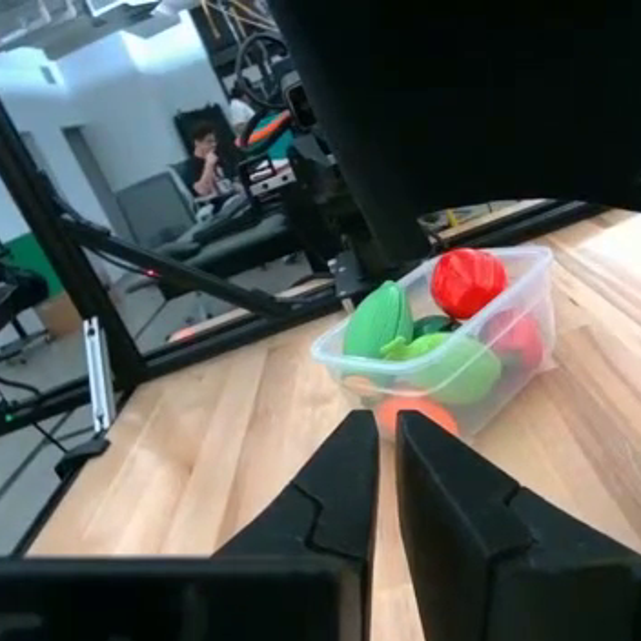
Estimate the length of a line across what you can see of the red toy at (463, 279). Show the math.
Physical size ≈ 5.9 cm
Edges: (438, 305), (491, 253)
Size in pixels = √((491 − 438)² + (305 − 253)²) = 74 px
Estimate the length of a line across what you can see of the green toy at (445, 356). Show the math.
Physical size ≈ 4.1 cm
Edges: (424, 390), (459, 335)
Size in pixels = √((459 − 424)² + (390 − 335)²) = 65 px
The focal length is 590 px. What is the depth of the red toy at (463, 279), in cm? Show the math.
Depth = focal length × physical size ÷ size in pixels = 590 × 5.9 ÷ 74 = 47.0 cm
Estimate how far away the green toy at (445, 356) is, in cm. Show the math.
Depth = focal length × physical size ÷ size in pixels = 590 × 4.1 ÷ 65 = 37.2 cm
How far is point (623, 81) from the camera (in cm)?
25.0
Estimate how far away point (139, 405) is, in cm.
73.5
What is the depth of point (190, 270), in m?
0.776
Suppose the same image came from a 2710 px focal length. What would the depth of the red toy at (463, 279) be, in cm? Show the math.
Depth = focal length × physical size ÷ size in pixels = 2710 × 5.9 ÷ 74 = 216.1 cm
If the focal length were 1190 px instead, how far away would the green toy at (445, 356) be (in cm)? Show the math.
Depth = focal length × physical size ÷ size in pixels = 1190 × 4.1 ÷ 65 = 75.1 cm
